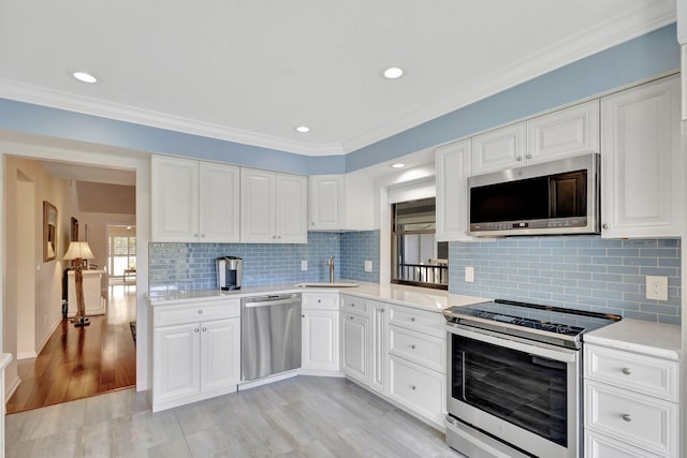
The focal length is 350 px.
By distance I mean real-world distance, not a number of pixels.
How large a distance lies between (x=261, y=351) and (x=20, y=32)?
9.19ft

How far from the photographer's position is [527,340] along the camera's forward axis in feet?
6.31

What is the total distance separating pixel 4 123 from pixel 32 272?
8.18 ft

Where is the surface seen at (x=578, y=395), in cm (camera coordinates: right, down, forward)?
(115, 82, 173)

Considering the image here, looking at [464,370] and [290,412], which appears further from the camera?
[290,412]

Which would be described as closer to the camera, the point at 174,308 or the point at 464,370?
the point at 464,370

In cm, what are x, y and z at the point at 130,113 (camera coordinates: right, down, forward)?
(-172, -94, 283)

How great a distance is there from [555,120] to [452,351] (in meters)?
1.58

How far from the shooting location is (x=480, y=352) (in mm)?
2197

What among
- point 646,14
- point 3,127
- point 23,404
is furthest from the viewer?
point 23,404

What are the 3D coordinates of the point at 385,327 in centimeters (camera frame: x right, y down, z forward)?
(36, 83, 296)

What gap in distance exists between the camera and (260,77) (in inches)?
91.4

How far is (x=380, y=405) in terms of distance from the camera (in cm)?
295

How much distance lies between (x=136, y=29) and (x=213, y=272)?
2342 mm

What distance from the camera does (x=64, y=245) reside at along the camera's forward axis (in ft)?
22.5

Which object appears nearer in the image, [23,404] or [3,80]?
[3,80]

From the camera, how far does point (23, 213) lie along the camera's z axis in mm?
4027

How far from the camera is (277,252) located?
4051 mm

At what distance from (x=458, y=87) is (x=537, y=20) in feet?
2.36

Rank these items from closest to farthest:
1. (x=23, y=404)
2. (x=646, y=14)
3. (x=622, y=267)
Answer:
(x=646, y=14) → (x=622, y=267) → (x=23, y=404)

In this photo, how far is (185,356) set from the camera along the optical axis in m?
2.96

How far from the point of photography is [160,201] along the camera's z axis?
3.08 metres

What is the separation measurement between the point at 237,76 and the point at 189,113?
2.84 feet
